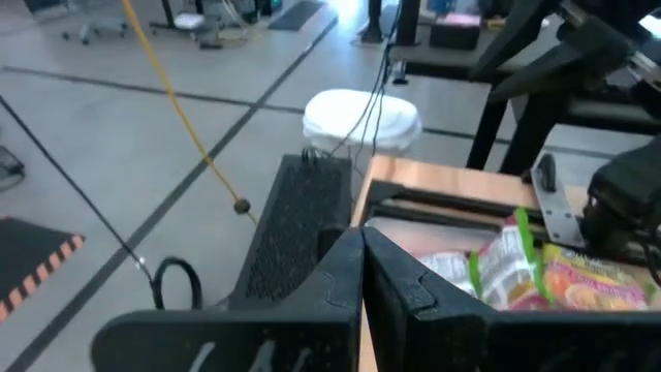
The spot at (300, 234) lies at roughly 35.9 inches from the camera.
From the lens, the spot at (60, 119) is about 96.3 inches away.
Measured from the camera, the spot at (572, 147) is 87.0 inches away.
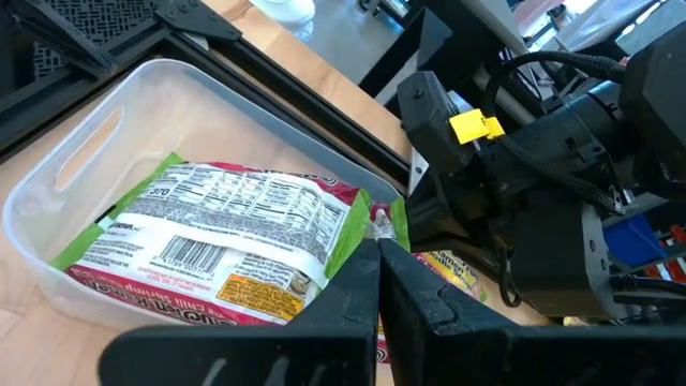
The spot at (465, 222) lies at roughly 8.7 inches from the camera.
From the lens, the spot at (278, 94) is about 14.5 inches away.
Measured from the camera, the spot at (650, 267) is 89.3 inches away.
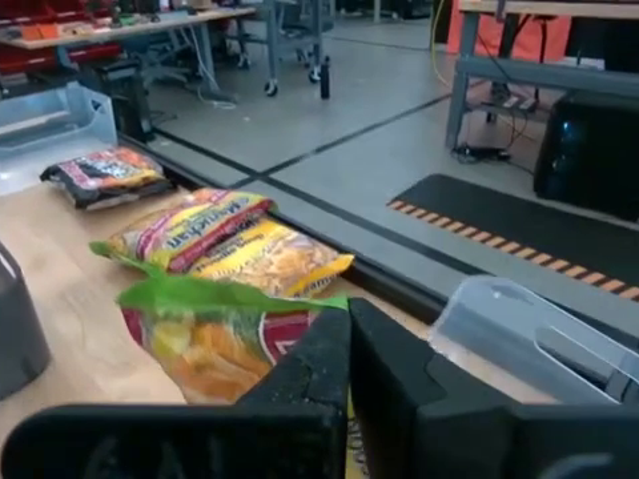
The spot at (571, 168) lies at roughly 81.9 inches from the camera.
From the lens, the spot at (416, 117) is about 126.4 inches away.
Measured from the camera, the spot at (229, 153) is 110.1 inches away.
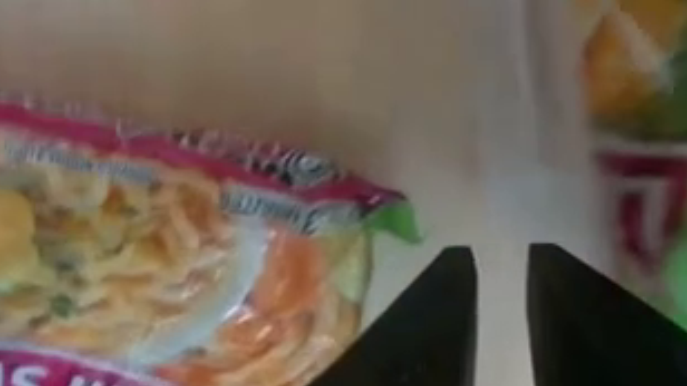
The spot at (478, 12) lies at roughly 6.8 inches from the camera.
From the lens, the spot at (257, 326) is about 6.1 inches away.
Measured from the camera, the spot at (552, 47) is 7.0 inches away.
